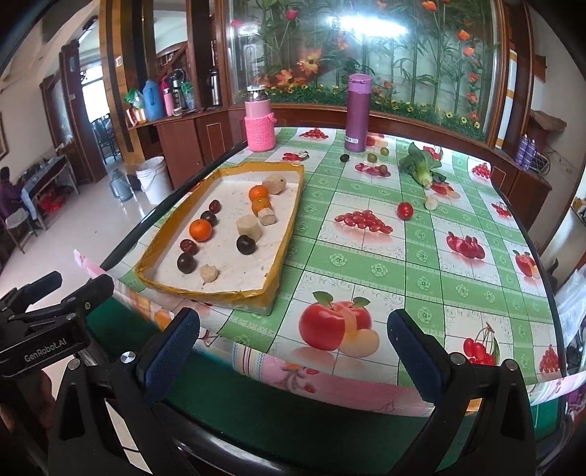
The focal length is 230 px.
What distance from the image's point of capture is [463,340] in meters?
0.196

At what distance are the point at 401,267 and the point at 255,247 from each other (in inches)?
8.15

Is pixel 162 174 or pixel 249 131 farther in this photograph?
pixel 162 174

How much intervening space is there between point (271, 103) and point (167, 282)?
137.8cm

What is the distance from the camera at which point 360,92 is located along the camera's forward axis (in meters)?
0.453

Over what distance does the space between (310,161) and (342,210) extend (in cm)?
20.8

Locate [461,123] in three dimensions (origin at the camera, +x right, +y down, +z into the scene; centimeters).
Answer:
(105.9, -75.5, 94.6)

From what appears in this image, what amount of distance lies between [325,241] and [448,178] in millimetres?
448

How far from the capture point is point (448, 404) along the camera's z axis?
0.139 feet

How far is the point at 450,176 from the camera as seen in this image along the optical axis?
1.630ft

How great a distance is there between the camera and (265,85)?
1.189m

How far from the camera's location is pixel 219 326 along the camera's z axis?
0.230 metres

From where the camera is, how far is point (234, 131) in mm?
1428

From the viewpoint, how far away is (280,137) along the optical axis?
2.197 ft

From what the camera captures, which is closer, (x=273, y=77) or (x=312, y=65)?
(x=312, y=65)

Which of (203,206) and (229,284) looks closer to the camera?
(229,284)

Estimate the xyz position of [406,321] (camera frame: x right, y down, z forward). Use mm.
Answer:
(52, 35, 88)
